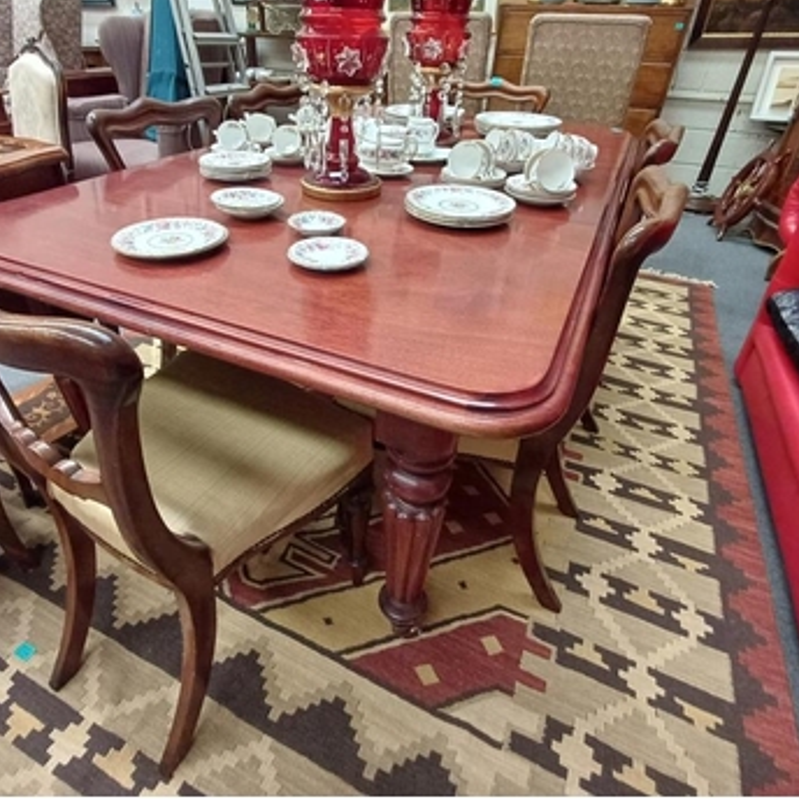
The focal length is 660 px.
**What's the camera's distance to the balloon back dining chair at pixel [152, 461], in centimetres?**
94.2 centimetres

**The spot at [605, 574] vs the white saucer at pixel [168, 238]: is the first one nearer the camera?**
No

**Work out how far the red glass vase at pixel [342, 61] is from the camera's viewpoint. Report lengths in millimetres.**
1096 millimetres

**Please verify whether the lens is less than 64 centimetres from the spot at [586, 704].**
No

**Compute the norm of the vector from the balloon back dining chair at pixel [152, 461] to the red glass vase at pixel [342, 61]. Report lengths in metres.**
0.707 metres

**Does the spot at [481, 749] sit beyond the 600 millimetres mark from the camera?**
Yes

